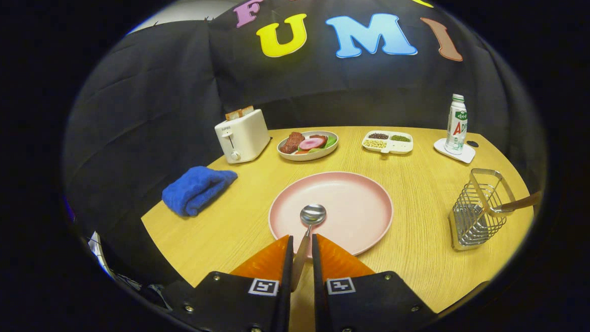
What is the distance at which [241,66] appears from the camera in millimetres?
748

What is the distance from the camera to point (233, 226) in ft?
0.96

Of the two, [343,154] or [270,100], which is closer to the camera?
[343,154]

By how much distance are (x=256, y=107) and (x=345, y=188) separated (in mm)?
788

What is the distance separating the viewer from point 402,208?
240mm

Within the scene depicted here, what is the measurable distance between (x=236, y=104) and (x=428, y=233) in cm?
111.4

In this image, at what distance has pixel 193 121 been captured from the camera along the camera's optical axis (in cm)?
87.2

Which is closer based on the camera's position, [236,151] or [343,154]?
[343,154]

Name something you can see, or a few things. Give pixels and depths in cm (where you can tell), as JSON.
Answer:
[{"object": "smooth round pink plate", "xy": [361, 204], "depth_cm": 27.3}, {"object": "wire cutlery holder", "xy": [474, 212]}, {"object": "steel spoon", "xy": [311, 216], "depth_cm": 26.0}, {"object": "grained wooden table", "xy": [229, 225], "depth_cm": 29.6}, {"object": "wooden-handled utensil", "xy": [520, 203]}]

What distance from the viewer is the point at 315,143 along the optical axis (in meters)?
0.53

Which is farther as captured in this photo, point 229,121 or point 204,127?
point 204,127

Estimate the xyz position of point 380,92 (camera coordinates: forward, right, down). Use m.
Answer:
(0.545, 0.341, -0.350)

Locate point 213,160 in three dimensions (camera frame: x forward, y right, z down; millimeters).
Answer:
(1041, -565, -49)

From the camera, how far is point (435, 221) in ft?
0.60

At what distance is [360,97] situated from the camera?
23.70 inches

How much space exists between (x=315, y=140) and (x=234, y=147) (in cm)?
27.9

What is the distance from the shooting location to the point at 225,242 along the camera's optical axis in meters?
0.25

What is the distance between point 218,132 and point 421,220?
60.5 cm
